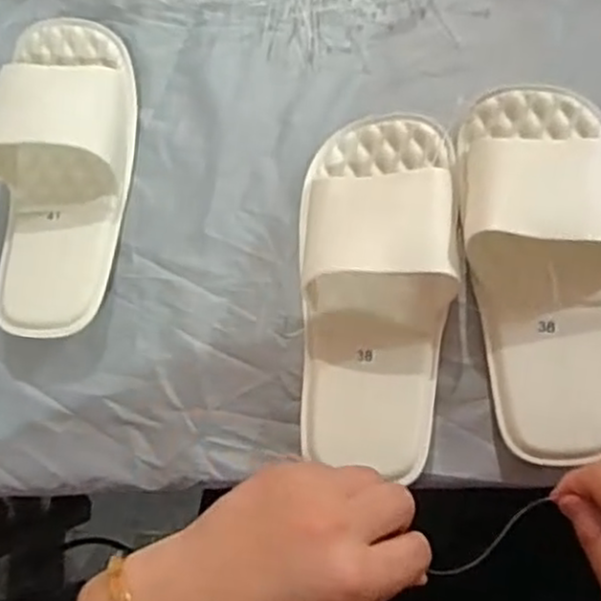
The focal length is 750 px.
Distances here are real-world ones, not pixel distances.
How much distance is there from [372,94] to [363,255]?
13.5cm

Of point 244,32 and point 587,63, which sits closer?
point 587,63

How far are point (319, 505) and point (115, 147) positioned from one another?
0.31 m

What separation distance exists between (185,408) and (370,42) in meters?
0.28

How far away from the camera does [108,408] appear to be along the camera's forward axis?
0.51m

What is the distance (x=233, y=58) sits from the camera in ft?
1.78

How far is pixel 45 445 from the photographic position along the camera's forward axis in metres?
0.52

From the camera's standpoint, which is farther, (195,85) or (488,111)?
(195,85)

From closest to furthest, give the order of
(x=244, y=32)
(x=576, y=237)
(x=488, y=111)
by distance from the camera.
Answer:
(x=576, y=237) → (x=488, y=111) → (x=244, y=32)

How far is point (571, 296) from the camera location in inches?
17.94

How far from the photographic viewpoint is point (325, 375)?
0.47 meters

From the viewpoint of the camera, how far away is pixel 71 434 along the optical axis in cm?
51.0

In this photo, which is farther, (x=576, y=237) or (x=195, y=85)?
(x=195, y=85)

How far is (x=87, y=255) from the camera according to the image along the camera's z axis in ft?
1.69

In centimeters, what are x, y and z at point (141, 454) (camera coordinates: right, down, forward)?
(-10.5, 10.2, 49.9)

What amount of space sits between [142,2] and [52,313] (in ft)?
0.79

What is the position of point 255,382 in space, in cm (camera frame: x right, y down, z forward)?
(-2.9, 5.3, 49.2)

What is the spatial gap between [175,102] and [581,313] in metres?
0.31

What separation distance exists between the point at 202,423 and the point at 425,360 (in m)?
0.15

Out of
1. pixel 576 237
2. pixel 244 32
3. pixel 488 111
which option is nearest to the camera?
pixel 576 237

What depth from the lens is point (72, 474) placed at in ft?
1.66

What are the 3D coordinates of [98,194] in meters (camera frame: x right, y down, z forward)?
(-0.141, -0.074, 0.529)

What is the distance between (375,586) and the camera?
12.67 inches
